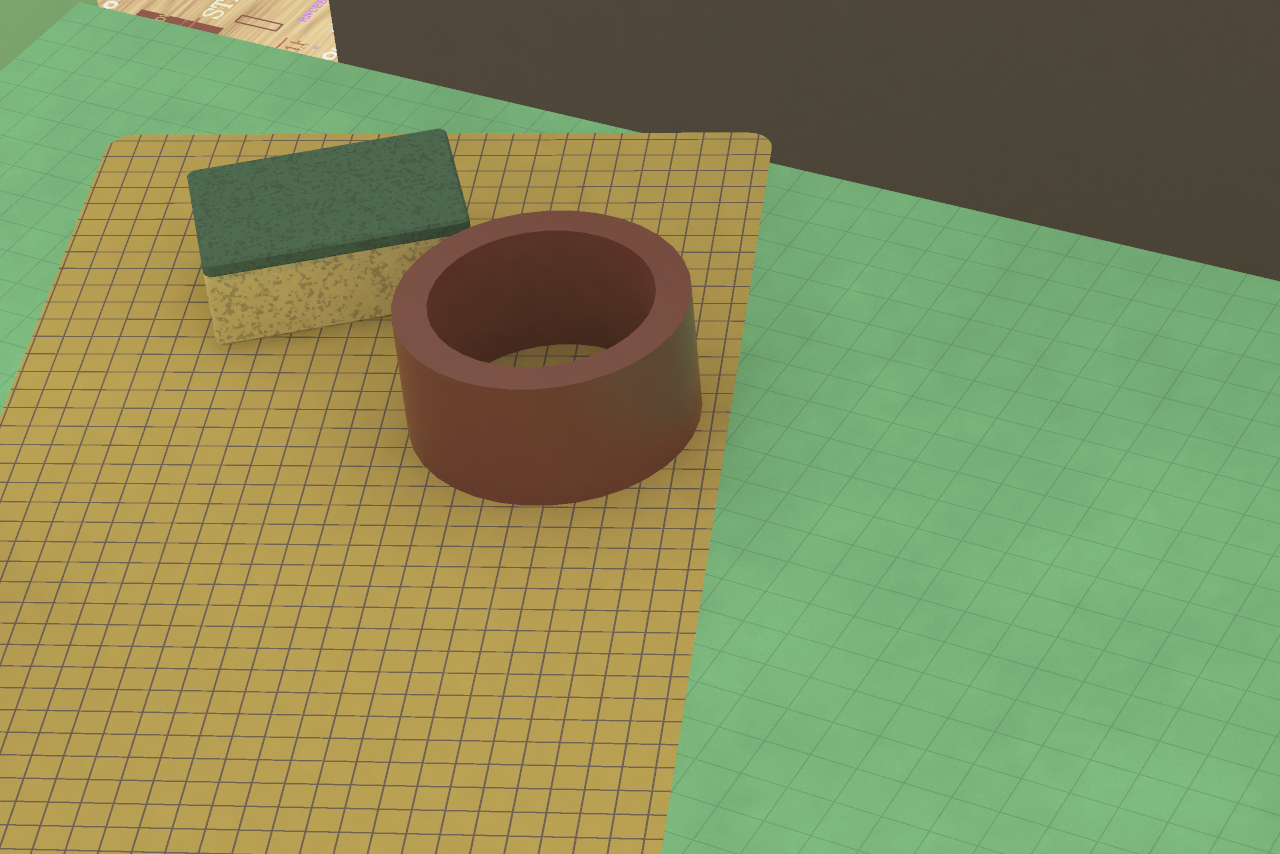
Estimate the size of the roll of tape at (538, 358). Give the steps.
Real span ≈ 9.8 cm
Endpoints: (399, 373), (696, 342)
Span in pixels = √((696 − 399)² + (373 − 342)²) = 299 px
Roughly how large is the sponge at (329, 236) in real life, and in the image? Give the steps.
Real span ≈ 9.3 cm
Endpoints: (201, 259), (467, 212)
Span in pixels = √((467 − 201)² + (259 − 212)²) = 270 px
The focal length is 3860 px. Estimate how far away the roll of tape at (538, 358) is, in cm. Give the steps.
Depth = focal length × real span / span in pixels = 3860 × 9.8 / 299 = 126.5 cm
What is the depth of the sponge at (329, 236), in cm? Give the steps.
Depth = focal length × real span / span in pixels = 3860 × 9.3 / 270 = 133.0 cm
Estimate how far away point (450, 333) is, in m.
1.302
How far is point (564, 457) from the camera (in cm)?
124.9
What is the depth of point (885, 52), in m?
1.590
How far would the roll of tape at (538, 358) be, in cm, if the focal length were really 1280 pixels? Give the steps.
Depth = focal length × real span / span in pixels = 1280 × 9.8 / 299 = 42.0 cm
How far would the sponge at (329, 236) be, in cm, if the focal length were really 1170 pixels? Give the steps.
Depth = focal length × real span / span in pixels = 1170 × 9.3 / 270 = 40.3 cm
